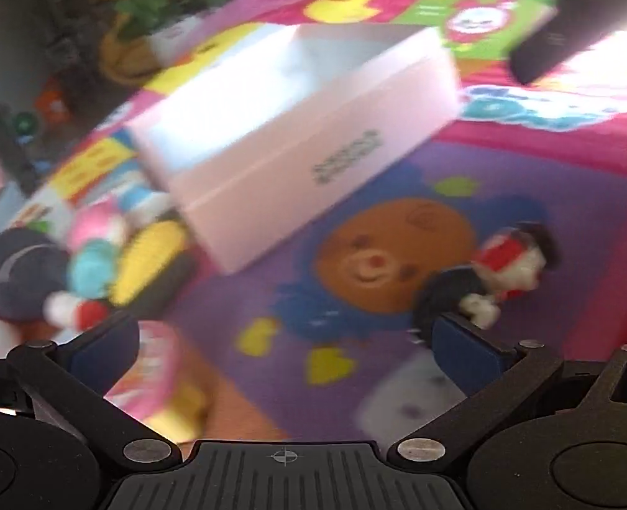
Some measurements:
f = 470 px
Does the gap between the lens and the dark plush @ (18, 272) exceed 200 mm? yes
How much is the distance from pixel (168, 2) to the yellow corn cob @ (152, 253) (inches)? 46.7
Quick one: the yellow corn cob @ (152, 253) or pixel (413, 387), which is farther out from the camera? yellow corn cob @ (152, 253)
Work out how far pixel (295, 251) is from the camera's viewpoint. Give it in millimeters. 261
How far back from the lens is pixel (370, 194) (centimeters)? 27.5
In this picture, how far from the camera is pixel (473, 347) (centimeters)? 11.3
